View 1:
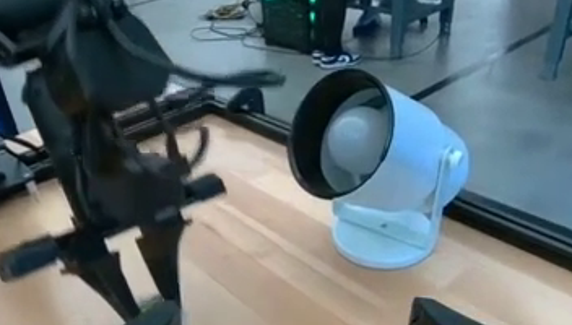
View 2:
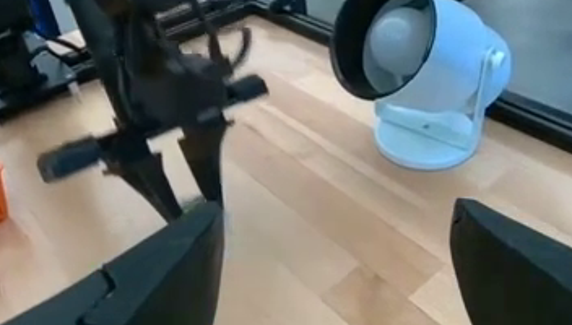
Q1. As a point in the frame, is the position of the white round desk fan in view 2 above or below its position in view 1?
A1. above

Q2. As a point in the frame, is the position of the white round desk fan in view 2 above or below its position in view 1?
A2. above

